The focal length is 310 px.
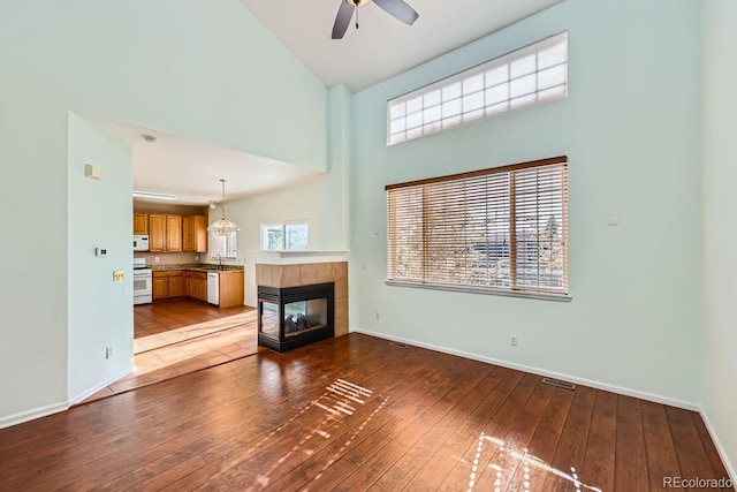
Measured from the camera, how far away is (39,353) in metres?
2.58

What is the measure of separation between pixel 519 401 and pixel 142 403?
3.45m

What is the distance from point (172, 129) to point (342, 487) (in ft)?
11.8

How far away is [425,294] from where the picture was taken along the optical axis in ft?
14.0

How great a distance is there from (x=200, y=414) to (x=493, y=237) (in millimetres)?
3469

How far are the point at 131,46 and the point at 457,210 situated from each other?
389cm

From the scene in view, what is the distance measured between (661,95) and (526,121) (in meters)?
1.09

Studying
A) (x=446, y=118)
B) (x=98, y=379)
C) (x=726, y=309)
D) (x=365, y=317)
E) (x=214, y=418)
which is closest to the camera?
(x=726, y=309)

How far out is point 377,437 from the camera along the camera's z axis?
232cm

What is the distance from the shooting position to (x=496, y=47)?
12.1 feet

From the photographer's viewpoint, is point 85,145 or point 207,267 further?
point 207,267

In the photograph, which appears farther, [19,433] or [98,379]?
[98,379]

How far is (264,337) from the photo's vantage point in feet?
14.4

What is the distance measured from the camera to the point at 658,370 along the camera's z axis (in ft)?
9.09

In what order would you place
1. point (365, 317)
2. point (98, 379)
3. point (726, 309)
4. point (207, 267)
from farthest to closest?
point (207, 267)
point (365, 317)
point (98, 379)
point (726, 309)

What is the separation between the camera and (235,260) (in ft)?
25.6

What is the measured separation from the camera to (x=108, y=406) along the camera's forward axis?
109 inches

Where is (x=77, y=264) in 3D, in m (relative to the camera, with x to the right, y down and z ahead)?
(-2.66, 0.17, 2.81)

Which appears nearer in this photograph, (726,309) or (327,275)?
(726,309)

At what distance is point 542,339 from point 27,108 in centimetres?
519

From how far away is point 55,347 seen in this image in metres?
2.65

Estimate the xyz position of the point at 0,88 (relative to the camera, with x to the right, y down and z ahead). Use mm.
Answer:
(-2827, -1212, 2363)

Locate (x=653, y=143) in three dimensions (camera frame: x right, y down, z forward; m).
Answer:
(2.57, -0.92, 2.78)
